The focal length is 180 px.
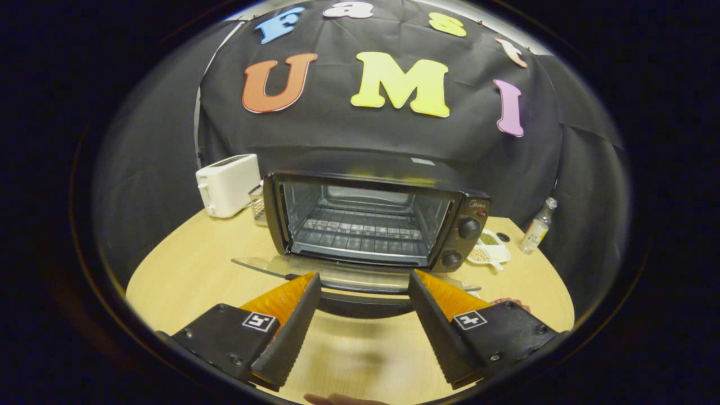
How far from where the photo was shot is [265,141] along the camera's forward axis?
21.74 inches

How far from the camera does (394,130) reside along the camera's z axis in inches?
21.37

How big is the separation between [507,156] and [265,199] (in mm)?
821

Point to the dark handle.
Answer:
[364, 304]

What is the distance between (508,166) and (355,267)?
29.21 inches

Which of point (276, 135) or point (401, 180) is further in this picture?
point (276, 135)

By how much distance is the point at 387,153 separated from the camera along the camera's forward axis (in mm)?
574

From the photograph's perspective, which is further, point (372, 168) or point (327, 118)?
point (327, 118)

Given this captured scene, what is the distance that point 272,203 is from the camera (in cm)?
23.9

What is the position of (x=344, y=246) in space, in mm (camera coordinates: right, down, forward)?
(-37, 84, 320)

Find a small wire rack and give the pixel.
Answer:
(257,207)

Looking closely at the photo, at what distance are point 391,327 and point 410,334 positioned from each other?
0.109ft

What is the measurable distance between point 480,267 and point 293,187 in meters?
0.419

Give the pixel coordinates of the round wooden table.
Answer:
(185,275)

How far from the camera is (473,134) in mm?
522

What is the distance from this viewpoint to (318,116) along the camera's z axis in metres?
0.521

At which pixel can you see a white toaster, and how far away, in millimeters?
(228, 184), 381 millimeters

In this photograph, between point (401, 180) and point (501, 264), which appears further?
point (501, 264)

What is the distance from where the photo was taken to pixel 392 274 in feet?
1.014

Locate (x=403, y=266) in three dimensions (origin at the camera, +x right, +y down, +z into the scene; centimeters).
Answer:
(6.6, 11.8, 29.0)

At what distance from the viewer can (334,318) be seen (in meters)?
0.214

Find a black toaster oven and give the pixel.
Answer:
(376, 222)

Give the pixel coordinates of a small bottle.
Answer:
[537, 226]
